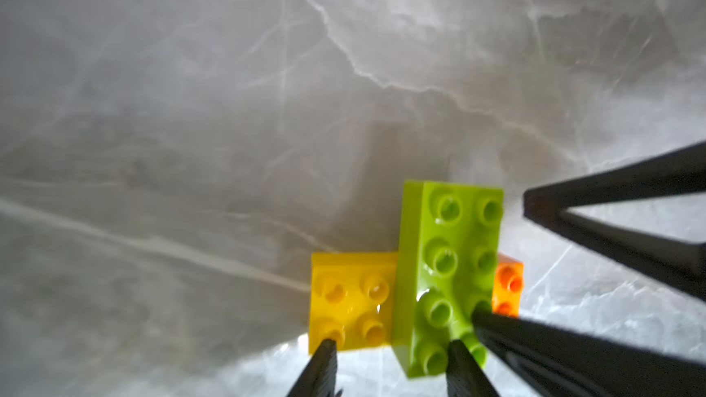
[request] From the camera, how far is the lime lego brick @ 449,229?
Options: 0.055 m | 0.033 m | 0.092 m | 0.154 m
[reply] 0.092 m
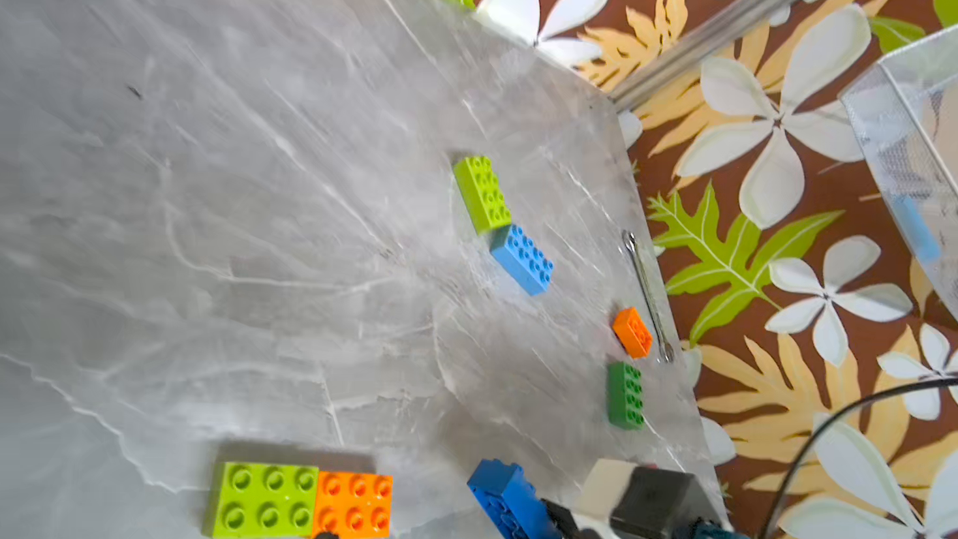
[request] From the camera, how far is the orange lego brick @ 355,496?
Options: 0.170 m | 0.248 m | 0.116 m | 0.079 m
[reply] 0.248 m
